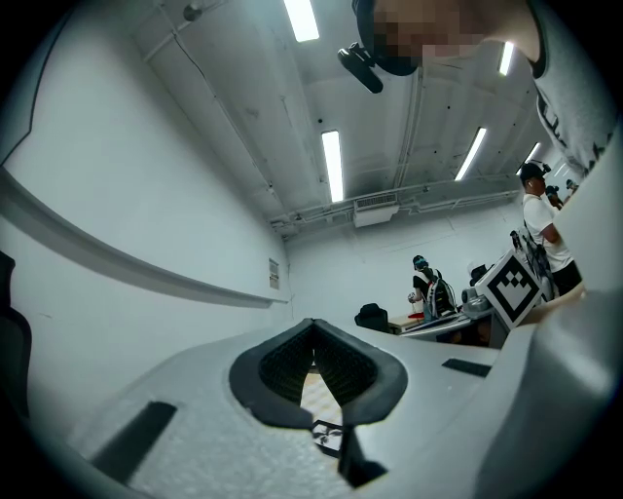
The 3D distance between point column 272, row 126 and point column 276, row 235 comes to 2.2 meters.
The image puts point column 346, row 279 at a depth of 3.0 meters.
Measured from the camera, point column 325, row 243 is 3.4 meters away.
